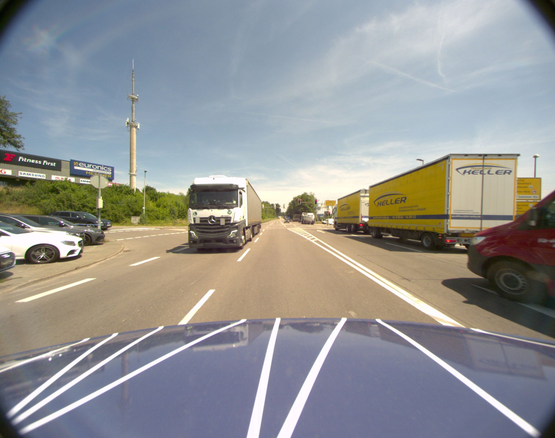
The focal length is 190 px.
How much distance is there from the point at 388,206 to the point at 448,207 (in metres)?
4.54

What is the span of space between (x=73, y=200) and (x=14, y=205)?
6776mm

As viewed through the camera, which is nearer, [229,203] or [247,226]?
[229,203]

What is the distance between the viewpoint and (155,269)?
688 cm

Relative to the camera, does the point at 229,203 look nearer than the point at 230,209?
No

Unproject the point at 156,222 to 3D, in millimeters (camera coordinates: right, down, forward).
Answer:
(-20772, 172, 33144)

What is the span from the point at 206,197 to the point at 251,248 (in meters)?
3.71

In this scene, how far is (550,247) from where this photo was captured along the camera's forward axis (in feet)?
9.52

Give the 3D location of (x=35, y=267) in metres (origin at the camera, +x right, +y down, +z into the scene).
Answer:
(-8.20, 1.56, 6.59)

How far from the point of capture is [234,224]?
898cm

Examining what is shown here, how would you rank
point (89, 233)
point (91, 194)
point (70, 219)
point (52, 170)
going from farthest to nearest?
point (52, 170) > point (91, 194) > point (70, 219) > point (89, 233)

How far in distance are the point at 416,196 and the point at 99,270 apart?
1384 cm

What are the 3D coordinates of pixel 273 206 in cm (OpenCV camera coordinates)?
(-160, -428, 5809)

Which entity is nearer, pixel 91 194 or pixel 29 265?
pixel 29 265

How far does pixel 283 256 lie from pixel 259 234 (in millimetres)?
11963

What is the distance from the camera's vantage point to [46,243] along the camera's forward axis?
6.78m

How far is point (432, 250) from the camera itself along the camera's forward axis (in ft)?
28.3

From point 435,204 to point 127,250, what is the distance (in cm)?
1592

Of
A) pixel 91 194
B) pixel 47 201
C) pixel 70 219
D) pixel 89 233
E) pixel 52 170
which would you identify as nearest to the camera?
pixel 89 233

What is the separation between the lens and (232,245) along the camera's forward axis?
893 cm

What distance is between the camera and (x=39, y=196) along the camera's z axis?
85.0 feet

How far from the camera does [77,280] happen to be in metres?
5.78

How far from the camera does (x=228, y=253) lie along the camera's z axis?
32.4ft
